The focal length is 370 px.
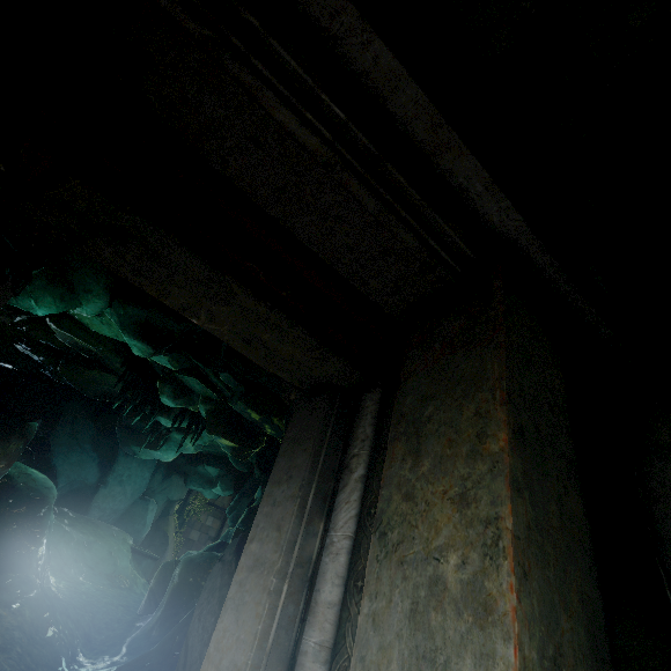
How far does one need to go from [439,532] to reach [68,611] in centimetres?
1414

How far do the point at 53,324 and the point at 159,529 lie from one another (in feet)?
63.2

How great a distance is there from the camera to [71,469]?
2127 cm

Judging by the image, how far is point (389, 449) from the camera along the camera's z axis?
5.71 feet

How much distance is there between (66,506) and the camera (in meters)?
21.3

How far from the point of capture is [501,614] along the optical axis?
3.28 ft

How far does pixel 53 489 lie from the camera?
12.1 m

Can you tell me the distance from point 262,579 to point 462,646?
1392mm

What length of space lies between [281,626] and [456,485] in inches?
52.4

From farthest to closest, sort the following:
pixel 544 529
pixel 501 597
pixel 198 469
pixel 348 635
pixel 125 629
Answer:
pixel 198 469
pixel 125 629
pixel 348 635
pixel 544 529
pixel 501 597

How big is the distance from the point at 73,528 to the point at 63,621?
12101 millimetres

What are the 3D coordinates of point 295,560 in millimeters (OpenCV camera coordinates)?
(-225, 1288, 2066)

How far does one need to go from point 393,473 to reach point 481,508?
464 millimetres

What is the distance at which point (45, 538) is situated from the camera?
10.8 meters

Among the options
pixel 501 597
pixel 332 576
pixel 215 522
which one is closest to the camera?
pixel 501 597

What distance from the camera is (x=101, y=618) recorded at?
1171cm

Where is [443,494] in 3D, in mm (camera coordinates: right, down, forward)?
(404, 599, 1362)

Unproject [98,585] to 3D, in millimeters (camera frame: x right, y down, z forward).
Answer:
(-10684, 11395, 16411)

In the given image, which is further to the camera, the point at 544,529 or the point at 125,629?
the point at 125,629

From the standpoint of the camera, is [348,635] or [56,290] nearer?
[348,635]

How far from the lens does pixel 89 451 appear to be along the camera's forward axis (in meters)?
22.7

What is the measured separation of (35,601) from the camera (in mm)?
8962

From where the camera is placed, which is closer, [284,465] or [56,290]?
[284,465]
